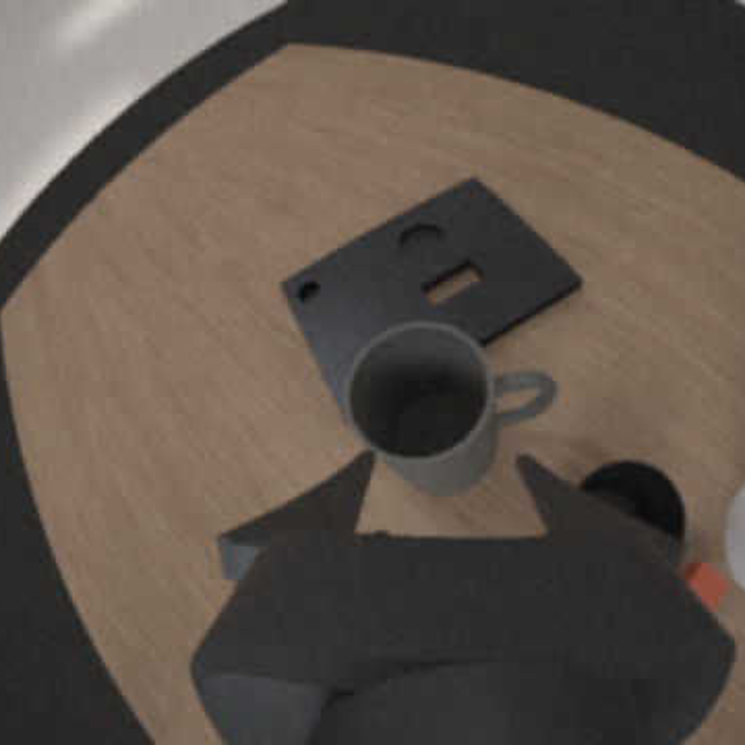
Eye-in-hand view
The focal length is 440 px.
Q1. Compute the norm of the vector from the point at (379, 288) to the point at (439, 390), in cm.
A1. 10.2cm

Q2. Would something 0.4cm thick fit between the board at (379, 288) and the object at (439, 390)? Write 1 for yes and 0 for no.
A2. 1

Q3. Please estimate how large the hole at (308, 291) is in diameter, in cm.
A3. 2.1cm

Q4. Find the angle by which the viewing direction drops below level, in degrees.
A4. 60 degrees

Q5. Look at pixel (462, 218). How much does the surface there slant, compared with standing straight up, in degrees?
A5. 90 degrees

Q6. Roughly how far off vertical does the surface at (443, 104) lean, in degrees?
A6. 90 degrees

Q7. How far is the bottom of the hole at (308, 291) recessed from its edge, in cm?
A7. 1.1cm

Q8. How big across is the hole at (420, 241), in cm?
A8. 4.0cm

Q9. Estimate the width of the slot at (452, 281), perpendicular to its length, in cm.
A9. 2.2cm

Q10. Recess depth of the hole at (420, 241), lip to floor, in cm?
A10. 0.6cm

